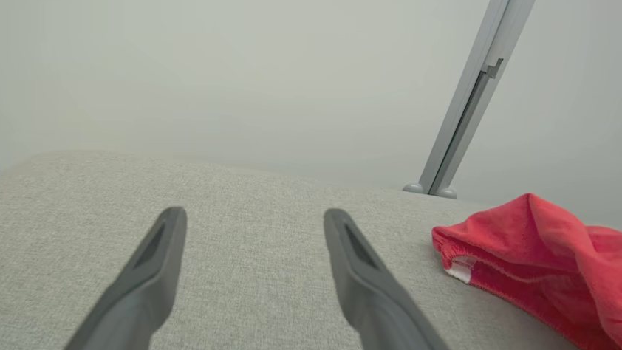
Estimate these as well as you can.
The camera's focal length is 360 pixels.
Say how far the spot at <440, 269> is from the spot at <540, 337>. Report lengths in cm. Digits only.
8.2
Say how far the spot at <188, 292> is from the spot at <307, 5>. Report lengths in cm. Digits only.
53.0
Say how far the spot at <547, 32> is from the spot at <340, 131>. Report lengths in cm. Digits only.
37.2
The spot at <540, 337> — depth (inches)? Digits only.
10.7
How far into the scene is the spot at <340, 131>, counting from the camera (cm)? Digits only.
72.4
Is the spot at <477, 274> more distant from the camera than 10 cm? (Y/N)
Y.
